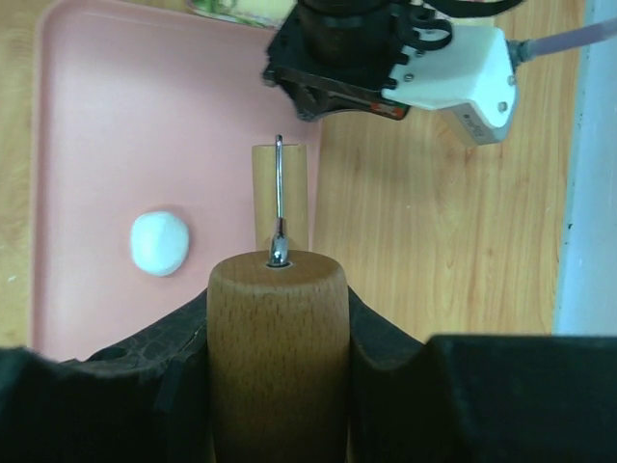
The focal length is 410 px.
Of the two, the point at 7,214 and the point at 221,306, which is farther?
the point at 7,214

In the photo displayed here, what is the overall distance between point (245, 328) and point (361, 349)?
2.2 cm

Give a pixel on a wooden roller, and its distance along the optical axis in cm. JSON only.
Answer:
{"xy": [277, 387], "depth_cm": 7.7}

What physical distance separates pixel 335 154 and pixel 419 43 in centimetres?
14.9

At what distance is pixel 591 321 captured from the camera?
0.459 metres

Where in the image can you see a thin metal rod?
(279, 188)

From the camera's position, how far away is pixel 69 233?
1.045 feet

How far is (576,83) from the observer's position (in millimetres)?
464

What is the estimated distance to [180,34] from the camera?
33.0cm

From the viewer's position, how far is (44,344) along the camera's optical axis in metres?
0.320

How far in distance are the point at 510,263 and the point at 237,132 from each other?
32.4cm

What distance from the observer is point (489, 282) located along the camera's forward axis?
449 millimetres

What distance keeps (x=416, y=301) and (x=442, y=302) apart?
32 mm

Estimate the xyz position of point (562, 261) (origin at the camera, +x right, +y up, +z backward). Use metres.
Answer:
(0.293, -0.035, -0.479)

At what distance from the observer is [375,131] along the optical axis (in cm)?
39.3

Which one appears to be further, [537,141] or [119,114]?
[537,141]

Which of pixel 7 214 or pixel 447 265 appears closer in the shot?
pixel 7 214

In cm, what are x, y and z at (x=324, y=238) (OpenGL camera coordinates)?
(1.5, -0.7, -38.7)

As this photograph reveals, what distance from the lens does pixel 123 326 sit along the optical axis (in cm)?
33.7
